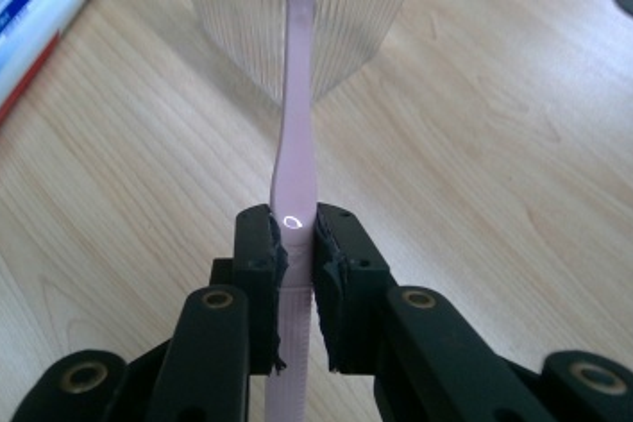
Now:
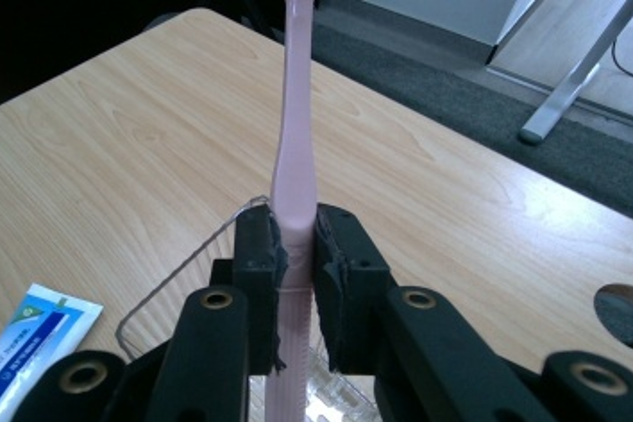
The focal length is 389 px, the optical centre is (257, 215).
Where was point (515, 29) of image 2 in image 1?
out of view
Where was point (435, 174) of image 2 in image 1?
out of view
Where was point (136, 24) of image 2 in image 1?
out of view
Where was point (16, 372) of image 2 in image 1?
out of view
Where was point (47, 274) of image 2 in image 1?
out of view
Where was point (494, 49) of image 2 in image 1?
out of view
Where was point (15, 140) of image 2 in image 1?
out of view
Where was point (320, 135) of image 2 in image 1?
out of view
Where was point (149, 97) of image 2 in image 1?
out of view
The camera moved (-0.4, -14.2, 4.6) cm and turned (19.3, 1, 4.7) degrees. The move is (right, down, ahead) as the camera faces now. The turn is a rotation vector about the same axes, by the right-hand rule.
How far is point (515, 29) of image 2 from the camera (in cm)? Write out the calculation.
Match in image 1: out of view, so can't triangulate
Estimated depth ≈ 145.6 cm
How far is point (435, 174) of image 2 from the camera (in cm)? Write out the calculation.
Match in image 1: out of view, so can't triangulate
Estimated depth ≈ 33.4 cm
